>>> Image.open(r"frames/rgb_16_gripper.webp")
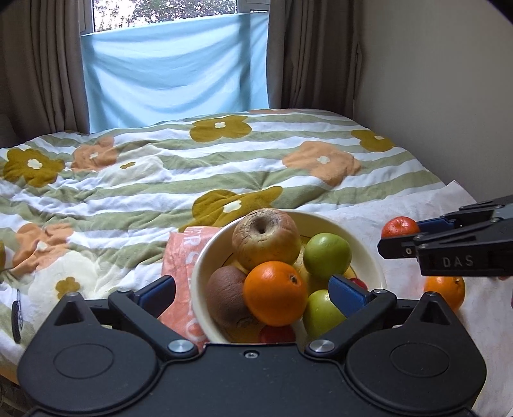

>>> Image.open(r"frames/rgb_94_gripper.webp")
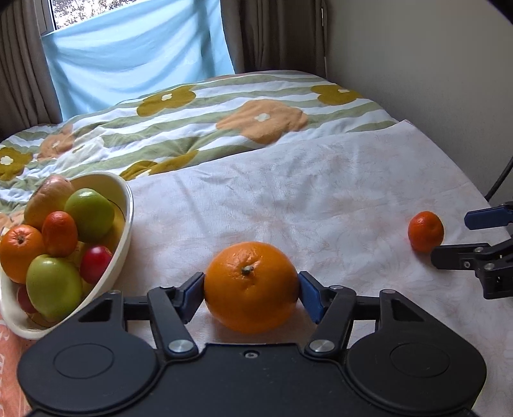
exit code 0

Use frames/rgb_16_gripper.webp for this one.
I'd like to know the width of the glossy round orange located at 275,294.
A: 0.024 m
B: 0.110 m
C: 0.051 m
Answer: C
